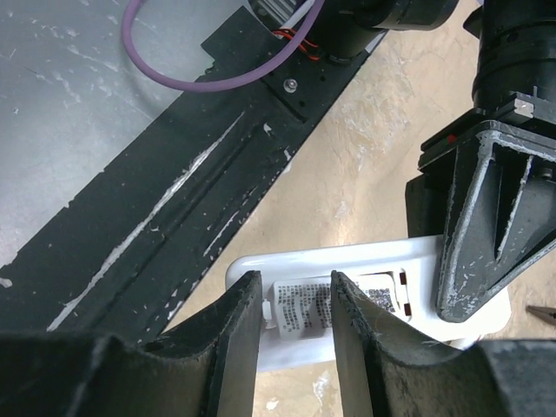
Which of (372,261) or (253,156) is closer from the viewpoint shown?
(372,261)

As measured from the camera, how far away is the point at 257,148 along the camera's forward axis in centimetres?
34.4

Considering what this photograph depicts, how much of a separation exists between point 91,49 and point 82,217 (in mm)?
132

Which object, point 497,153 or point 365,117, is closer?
point 497,153

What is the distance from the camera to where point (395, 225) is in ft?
1.282

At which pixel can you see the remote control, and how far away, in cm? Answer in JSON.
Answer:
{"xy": [362, 259], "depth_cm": 15.9}

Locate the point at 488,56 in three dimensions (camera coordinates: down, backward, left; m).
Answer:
(-0.086, -0.207, -0.120)

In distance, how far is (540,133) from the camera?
0.160 meters

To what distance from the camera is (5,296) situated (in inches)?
9.88

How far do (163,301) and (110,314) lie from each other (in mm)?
37

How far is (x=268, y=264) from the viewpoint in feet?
0.502

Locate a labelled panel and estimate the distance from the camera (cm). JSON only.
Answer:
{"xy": [301, 306], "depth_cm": 14.8}

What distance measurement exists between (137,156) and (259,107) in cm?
11.8

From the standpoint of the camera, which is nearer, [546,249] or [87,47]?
[546,249]

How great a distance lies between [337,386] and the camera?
0.331m

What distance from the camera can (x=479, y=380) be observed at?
3.1cm

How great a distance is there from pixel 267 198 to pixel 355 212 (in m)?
0.094

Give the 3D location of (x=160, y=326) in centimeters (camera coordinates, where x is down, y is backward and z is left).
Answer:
(8.8, -28.5, 8.7)

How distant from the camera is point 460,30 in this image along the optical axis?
1.630ft
